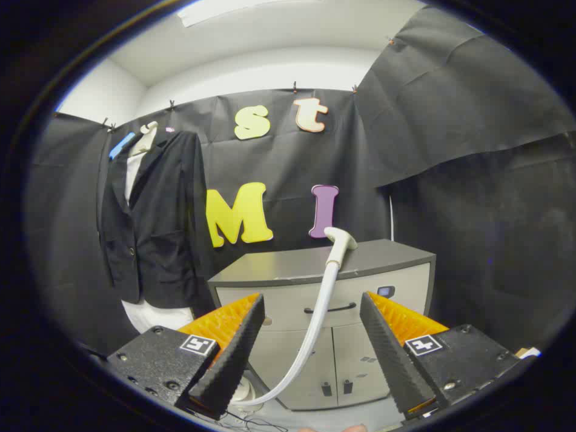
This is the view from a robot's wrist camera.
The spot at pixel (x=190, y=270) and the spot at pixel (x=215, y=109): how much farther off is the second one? About 45.3 centimetres further away.
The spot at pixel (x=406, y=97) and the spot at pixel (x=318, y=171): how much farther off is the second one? About 44.8 centimetres further away.
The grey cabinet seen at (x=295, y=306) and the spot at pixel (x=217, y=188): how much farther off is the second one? About 52.5 centimetres further away.
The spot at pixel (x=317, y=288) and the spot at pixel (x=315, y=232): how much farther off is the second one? About 59.5 centimetres further away.
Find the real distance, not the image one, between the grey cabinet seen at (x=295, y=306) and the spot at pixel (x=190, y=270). About 30.7 centimetres apart.
